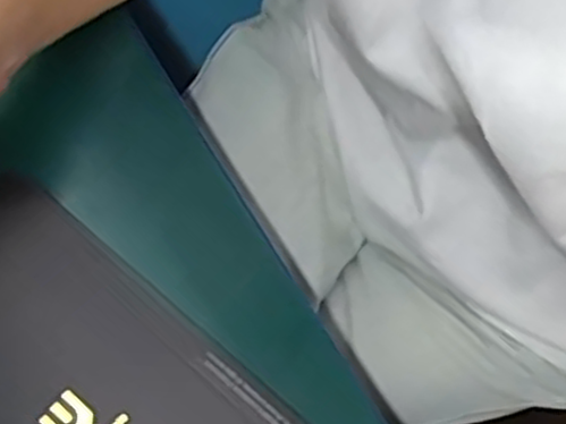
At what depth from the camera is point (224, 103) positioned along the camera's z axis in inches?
21.07

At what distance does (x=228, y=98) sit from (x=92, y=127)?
0.16 meters

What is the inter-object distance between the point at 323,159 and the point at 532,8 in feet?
0.68

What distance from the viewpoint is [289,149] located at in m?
0.52

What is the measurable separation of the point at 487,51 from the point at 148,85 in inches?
6.28

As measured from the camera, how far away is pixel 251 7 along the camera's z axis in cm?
60.4

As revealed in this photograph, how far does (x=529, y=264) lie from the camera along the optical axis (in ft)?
1.60

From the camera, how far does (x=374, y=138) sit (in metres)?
0.50

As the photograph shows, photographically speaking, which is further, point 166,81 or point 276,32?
point 276,32

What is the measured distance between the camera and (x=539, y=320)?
19.57 inches

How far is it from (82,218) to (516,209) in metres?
0.25

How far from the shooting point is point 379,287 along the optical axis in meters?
0.55

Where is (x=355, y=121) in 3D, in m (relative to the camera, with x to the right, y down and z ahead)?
(0.044, -0.056, 0.514)

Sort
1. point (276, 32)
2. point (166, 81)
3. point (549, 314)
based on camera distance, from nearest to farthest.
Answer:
point (166, 81) < point (549, 314) < point (276, 32)

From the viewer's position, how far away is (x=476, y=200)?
47.6 cm

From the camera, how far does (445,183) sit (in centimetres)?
47.3

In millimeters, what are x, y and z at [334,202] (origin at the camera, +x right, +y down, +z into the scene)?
(32, -6, 523)

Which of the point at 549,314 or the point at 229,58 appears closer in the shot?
the point at 549,314

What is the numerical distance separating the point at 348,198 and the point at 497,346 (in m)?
0.13

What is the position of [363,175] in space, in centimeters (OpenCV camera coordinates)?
(4.9, -2.3, 50.7)

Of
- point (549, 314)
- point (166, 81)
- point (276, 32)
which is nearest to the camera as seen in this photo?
point (166, 81)
